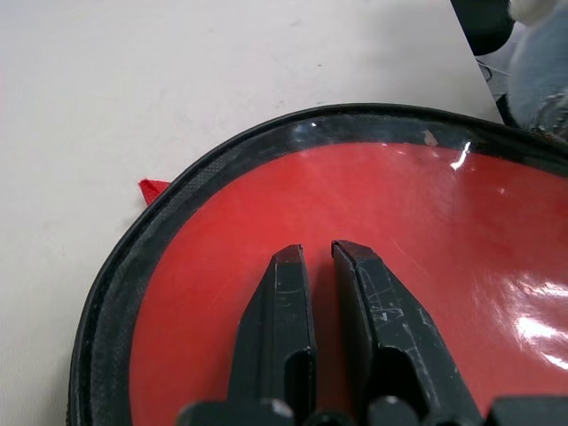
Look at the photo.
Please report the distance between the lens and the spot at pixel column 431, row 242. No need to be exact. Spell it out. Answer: One hundred fourteen millimetres
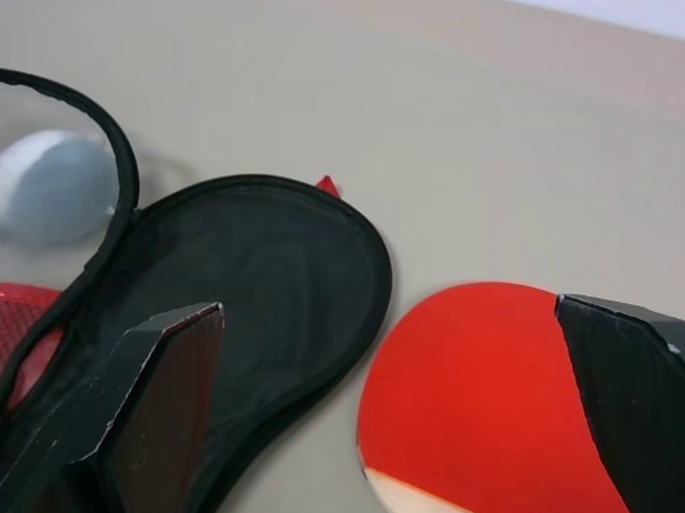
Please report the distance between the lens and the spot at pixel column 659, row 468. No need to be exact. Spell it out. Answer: Seventy-two millimetres
